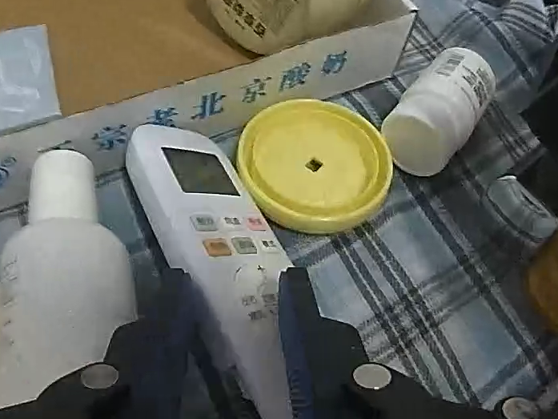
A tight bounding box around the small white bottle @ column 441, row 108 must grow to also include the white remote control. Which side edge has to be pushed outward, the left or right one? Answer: Left
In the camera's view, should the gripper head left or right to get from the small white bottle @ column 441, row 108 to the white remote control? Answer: Left
